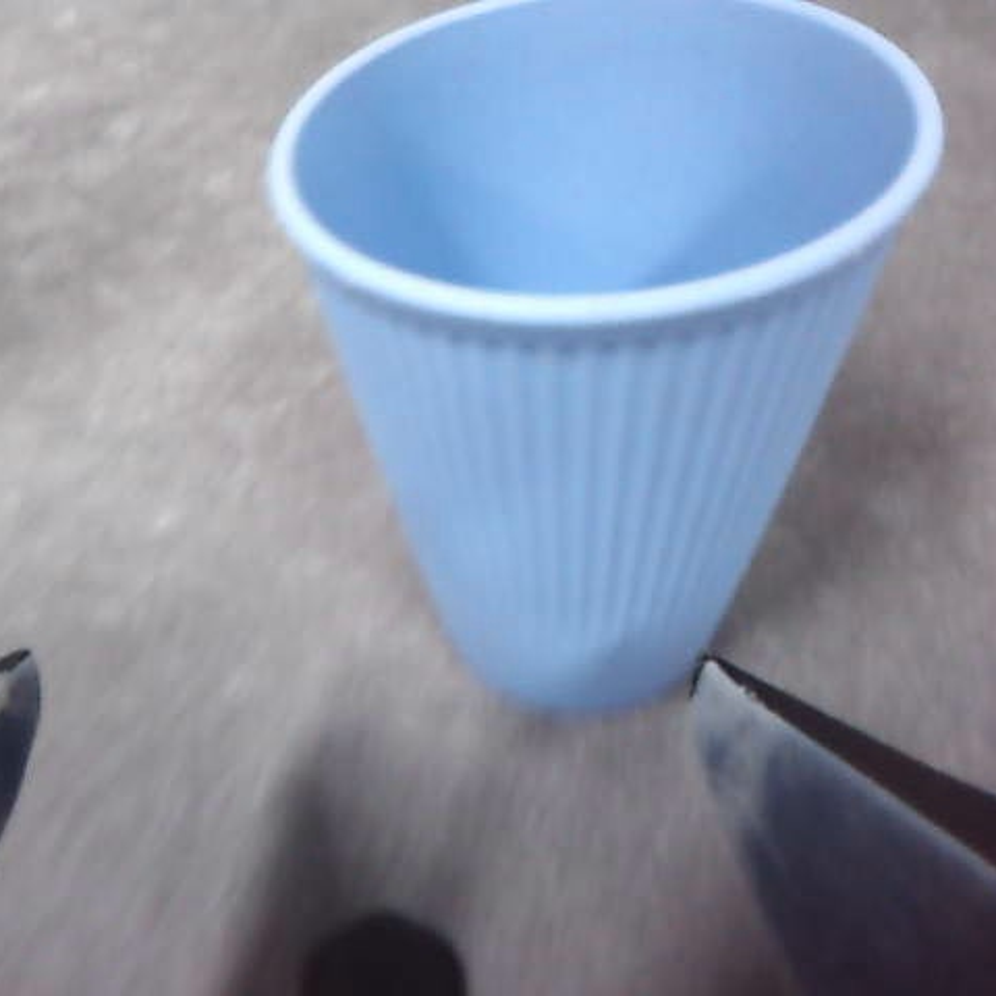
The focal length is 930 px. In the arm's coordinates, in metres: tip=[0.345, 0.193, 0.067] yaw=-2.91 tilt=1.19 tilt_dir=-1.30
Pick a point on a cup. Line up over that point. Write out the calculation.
Cup: pixel (602, 353)
Where the gripper would land: (398, 850)
Gap right in the image ≈ 0.031 m
Gap up in the image ≈ 0.005 m
Image right, in the arm's axes = (cos(yaw), sin(yaw)) = (cos(-2.91), sin(-2.91)) = (-0.973, -0.230)
Image up, in the arm's axes = (-sin(yaw), cos(yaw)) = (0.230, -0.973)
Move = gap right × image right + gap up × image up = 0.031 × (-0.973, -0.230) + 0.005 × (0.230, -0.973) = (-0.029, -0.012) m
New position = tip + move = (0.345, 0.193) + (-0.029, -0.012) = (0.316, 0.181) m
Distance to move = √((-0.029)² + (-0.012)²) = 0.031 m
Lined up before the move (within 0.02 m)? 0.031 ≥ 0.02, so no
